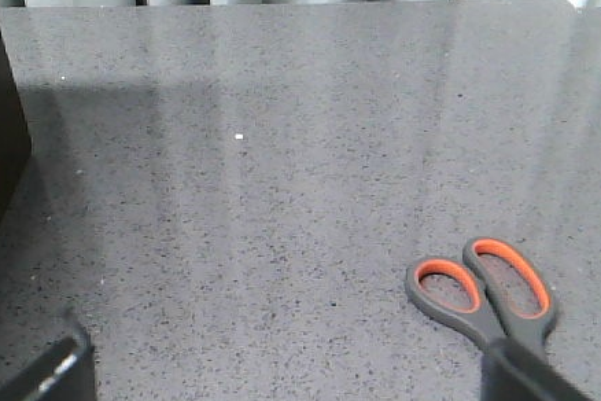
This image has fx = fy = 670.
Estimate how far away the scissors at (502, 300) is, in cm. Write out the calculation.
Physical size ≈ 7.7 cm
Edges: (431, 256), (551, 331)
Size in pixels = √((551 − 431)² + (331 − 256)²) = 142 px
Distance from the camera = focal length × physical size / size in pixels = 670 × 7.7 / 142 = 36.3 cm
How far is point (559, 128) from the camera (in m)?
0.528
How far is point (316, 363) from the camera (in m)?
0.352
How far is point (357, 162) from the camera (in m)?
0.490
